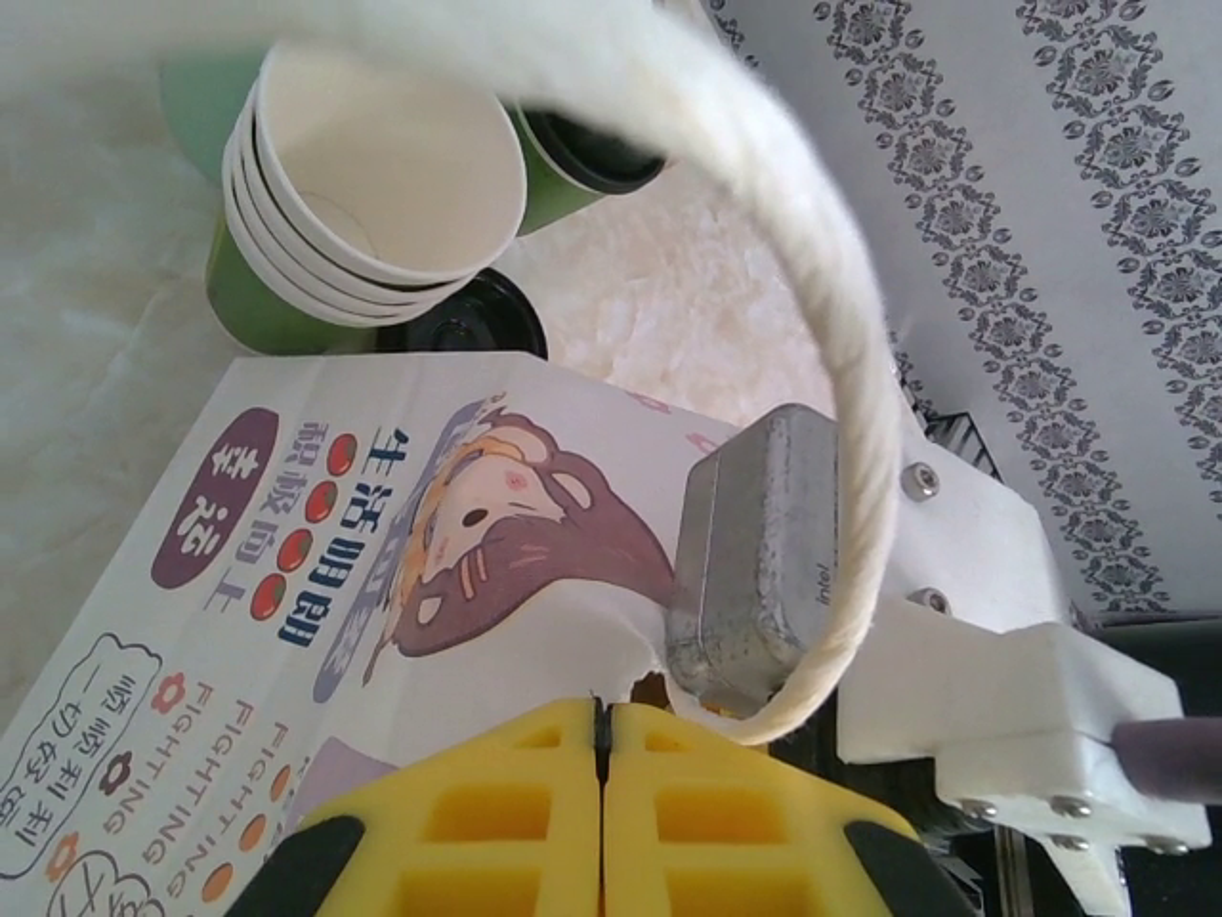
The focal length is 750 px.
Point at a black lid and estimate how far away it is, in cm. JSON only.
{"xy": [596, 161], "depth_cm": 34.5}
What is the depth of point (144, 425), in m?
0.317
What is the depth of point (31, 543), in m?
0.288
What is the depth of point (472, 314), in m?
0.397
